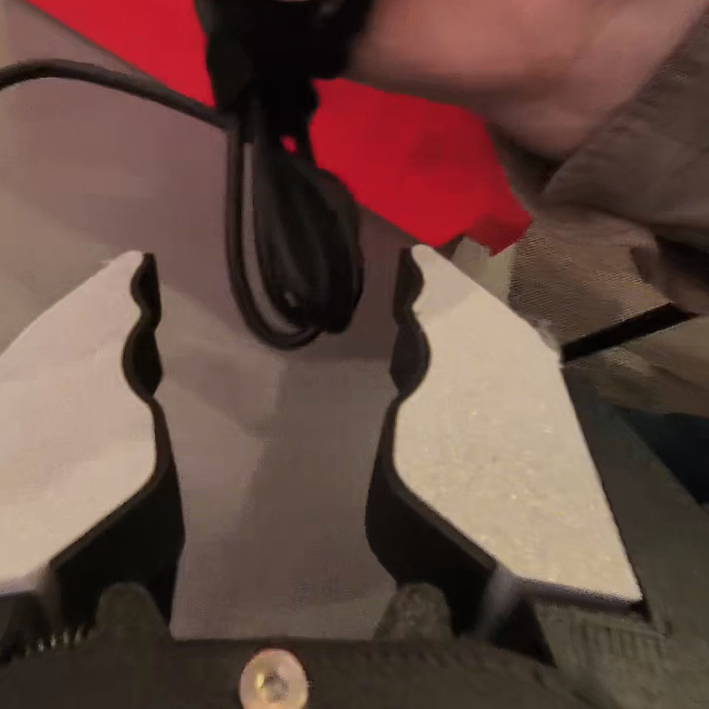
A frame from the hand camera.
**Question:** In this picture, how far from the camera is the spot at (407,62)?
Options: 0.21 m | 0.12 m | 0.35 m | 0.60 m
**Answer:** 0.12 m

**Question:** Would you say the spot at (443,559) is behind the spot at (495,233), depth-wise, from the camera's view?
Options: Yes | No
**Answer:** No

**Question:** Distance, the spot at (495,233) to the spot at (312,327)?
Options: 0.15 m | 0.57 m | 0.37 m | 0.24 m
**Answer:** 0.15 m

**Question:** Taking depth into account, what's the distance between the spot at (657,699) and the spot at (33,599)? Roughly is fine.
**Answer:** 0.06 m

